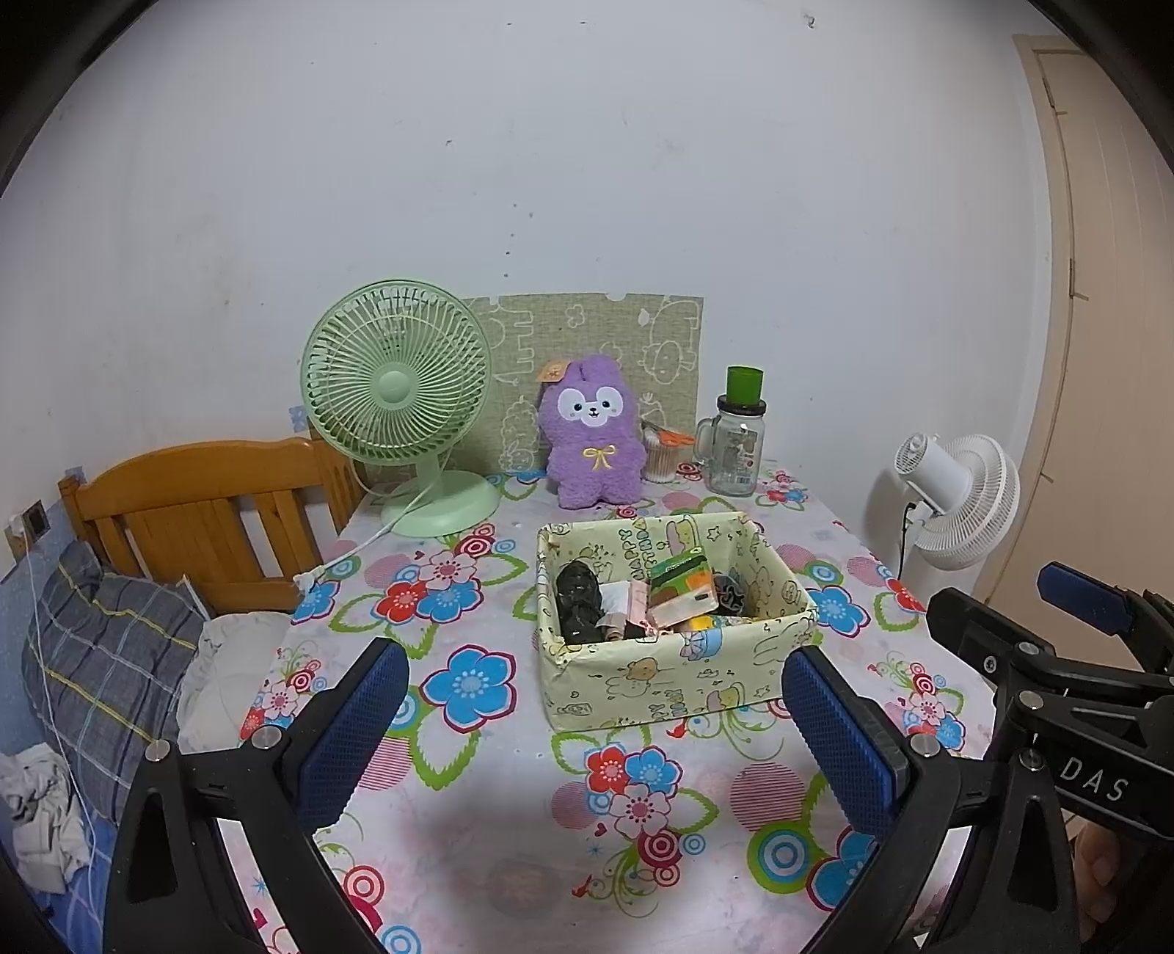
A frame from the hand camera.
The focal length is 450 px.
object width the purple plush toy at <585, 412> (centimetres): 12.5
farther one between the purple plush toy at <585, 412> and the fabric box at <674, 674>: purple plush toy
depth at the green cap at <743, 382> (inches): 23.0
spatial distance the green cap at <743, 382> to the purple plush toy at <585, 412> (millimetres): 225
